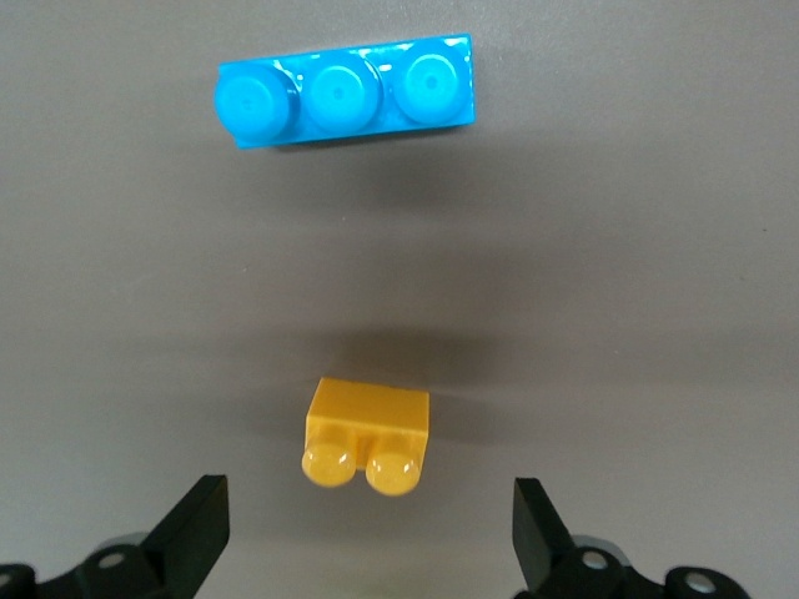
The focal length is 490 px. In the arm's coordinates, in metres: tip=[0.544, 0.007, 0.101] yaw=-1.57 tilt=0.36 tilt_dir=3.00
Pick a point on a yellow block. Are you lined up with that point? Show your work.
Yellow block: at (368, 429)
Where the gripper would land: (394, 333)
Gap right in the image ≈ -0.011 m
Gap up in the image ≈ -0.034 m
Image right, in the arm's axes = (cos(yaw), sin(yaw)) = (cos(-1.57), sin(-1.57)) = (0.001, -1.000)
Image up, in the arm's axes = (-sin(yaw), cos(yaw)) = (1.000, 0.001)
Move = gap right × image right + gap up × image up = -0.011 × (0.001, -1.000) + (-0.034) × (1.000, 0.001) = (-0.034, 0.011) m
Target = tip + move = (0.544, 0.007) + (-0.034, 0.011) = (0.510, 0.018) m
Length of the move = √((-0.034)² + 0.011²) = 0.036 m
Lined up (within 0.02 m)? 0.036 ≥ 0.02, so no
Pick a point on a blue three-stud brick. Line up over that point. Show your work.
Blue three-stud brick: at (346, 90)
Where the gripper would land: (394, 333)
Gap right in the image ≈ -0.011 m
Gap up in the image ≈ 0.123 m
Image right, in the arm's axes = (cos(yaw), sin(yaw)) = (cos(-1.57), sin(-1.57)) = (0.001, -1.000)
Image up, in the arm's axes = (-sin(yaw), cos(yaw)) = (1.000, 0.001)
Move = gap right × image right + gap up × image up = -0.011 × (0.001, -1.000) + 0.123 × (1.000, 0.001) = (0.123, 0.011) m
Target = tip + move = (0.544, 0.007) + (0.123, 0.011) = (0.667, 0.018) m
Length of the move = √(0.123² + 0.011²) = 0.123 m
Lined up before the move (within 0.02 m)? 0.123 ≥ 0.02, so no
